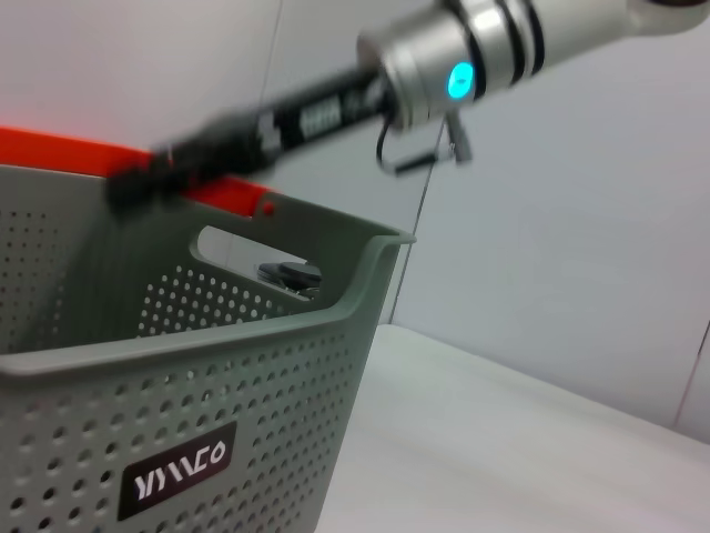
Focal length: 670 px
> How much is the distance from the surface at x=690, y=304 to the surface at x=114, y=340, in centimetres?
67.3 centimetres
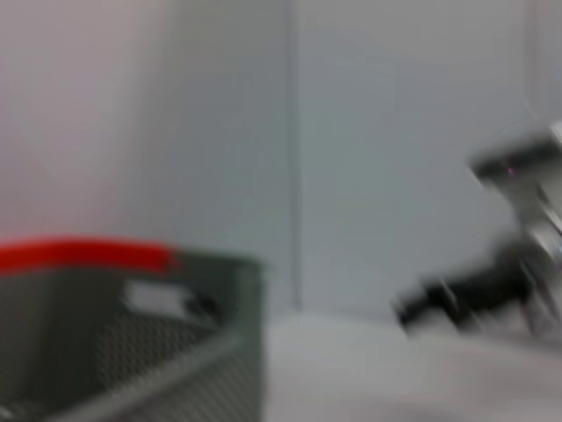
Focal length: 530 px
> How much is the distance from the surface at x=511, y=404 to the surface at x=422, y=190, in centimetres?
37.3 centimetres
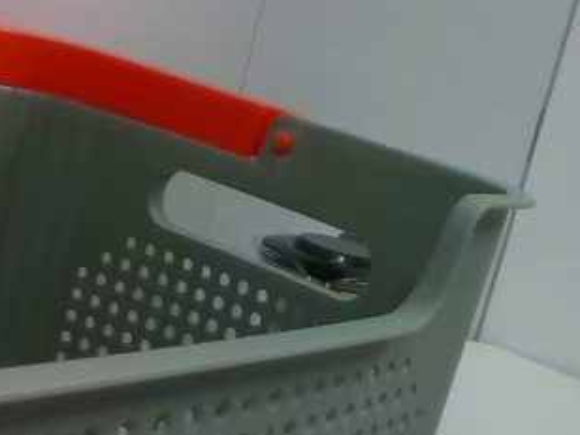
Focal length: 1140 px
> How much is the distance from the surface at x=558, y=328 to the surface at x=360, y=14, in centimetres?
37.5 centimetres
